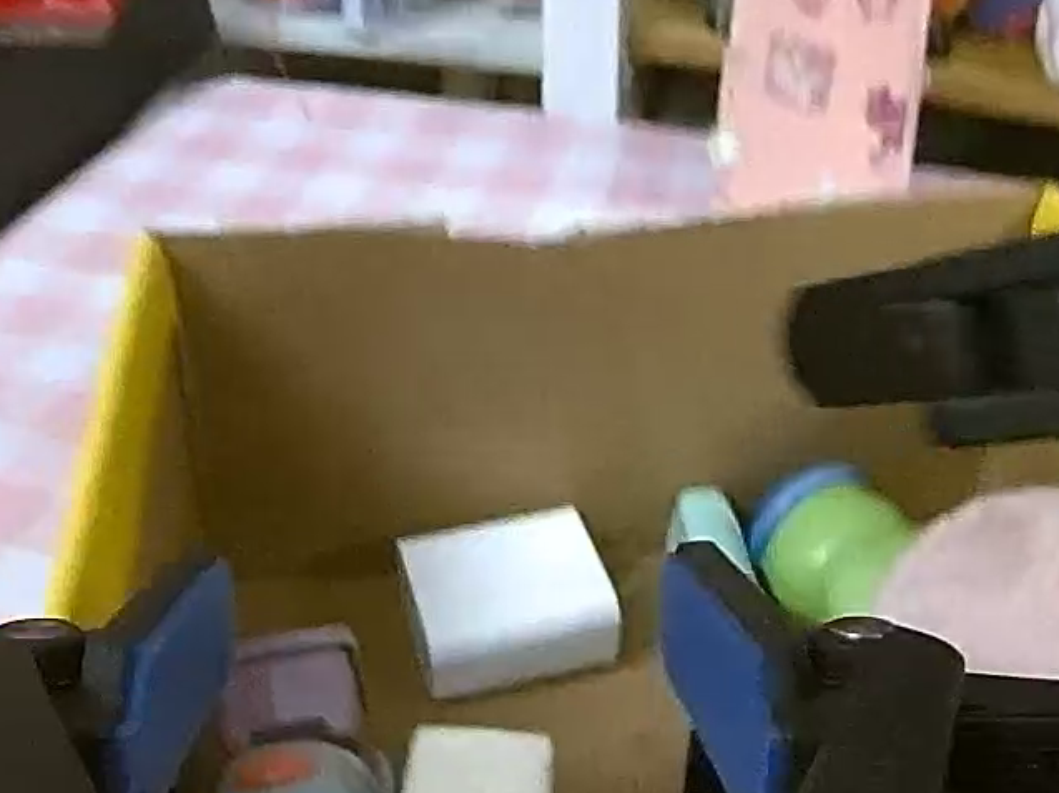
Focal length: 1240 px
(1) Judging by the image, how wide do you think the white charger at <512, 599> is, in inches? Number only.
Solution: 2.0
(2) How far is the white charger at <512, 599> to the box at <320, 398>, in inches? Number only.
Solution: 2.8
